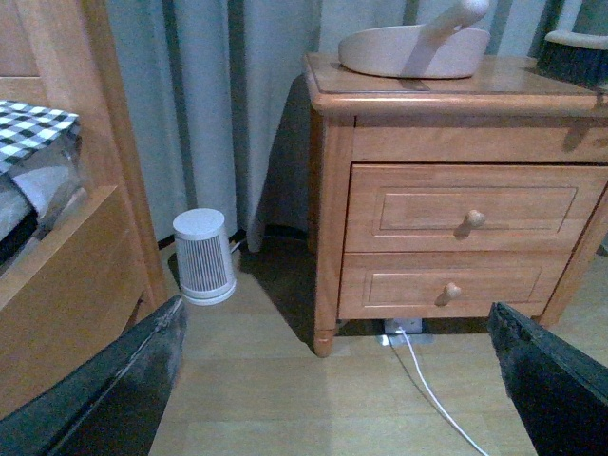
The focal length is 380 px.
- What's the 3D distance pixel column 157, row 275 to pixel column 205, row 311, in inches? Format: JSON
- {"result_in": 11.3}
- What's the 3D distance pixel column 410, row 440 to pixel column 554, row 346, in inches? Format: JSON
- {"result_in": 25.2}
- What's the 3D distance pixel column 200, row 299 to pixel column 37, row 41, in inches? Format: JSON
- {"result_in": 23.8}
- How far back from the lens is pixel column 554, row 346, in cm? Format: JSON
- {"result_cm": 8.0}
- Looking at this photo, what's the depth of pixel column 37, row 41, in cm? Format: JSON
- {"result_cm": 41.4}
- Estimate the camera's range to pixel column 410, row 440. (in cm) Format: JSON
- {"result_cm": 62.1}
